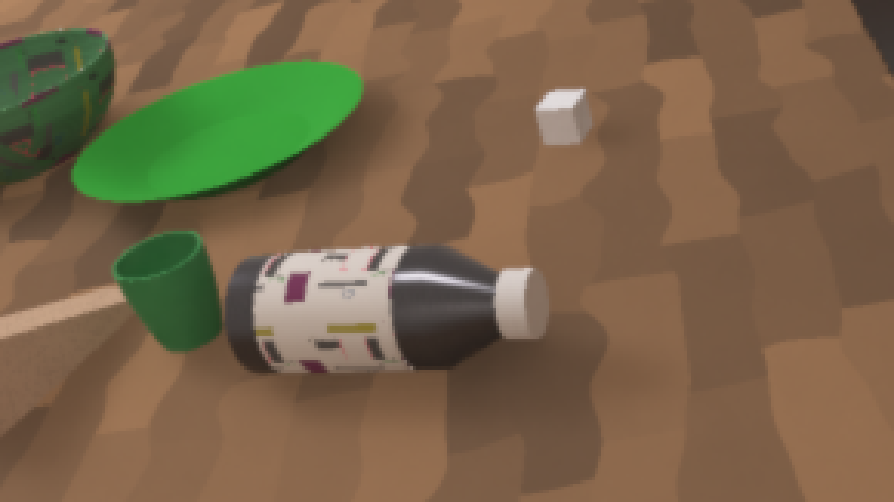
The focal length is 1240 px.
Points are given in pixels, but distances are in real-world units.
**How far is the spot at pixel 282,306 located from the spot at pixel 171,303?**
8.5 cm

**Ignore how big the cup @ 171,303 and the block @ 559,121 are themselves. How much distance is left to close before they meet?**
20.7 cm

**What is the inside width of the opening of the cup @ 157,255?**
4.2 cm

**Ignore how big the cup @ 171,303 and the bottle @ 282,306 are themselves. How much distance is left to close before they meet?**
3.9 cm

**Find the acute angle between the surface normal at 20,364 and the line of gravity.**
90°

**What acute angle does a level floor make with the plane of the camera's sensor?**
62°

